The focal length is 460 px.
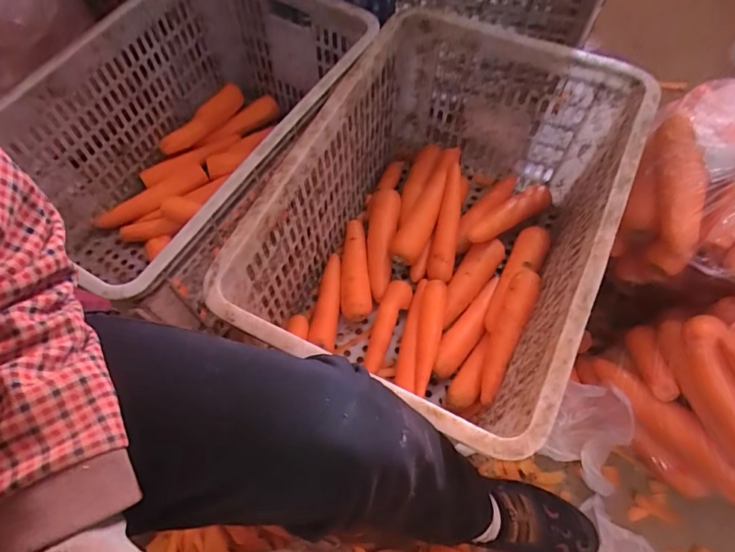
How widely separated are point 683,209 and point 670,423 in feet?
0.82

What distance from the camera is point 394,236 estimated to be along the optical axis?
2.292ft

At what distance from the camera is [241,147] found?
0.83 meters

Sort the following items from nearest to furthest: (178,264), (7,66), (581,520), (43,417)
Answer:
(43,417) → (178,264) → (581,520) → (7,66)

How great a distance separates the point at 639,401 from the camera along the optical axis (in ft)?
1.90

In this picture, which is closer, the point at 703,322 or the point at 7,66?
the point at 703,322

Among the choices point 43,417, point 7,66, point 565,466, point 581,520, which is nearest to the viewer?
point 43,417

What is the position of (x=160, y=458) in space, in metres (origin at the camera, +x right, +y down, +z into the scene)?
(-0.125, 0.110, 0.270)

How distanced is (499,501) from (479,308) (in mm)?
258

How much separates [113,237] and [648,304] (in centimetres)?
86.2

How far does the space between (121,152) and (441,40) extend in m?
0.54

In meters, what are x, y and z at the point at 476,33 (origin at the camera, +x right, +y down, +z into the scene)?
(0.146, -0.324, 0.637)

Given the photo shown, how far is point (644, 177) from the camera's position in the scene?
1.848 feet

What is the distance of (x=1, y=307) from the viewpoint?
27.6 cm

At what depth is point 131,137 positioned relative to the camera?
76.6 centimetres

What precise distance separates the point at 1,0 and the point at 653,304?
1.03m

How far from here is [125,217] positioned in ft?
2.55

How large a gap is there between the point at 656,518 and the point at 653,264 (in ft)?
1.09

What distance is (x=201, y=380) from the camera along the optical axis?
0.29 m

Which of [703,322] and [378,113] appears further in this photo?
[378,113]

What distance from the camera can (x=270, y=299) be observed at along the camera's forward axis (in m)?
0.60

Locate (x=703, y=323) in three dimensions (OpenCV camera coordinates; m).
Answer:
(0.370, 0.053, 0.524)

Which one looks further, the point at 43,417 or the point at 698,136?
the point at 698,136
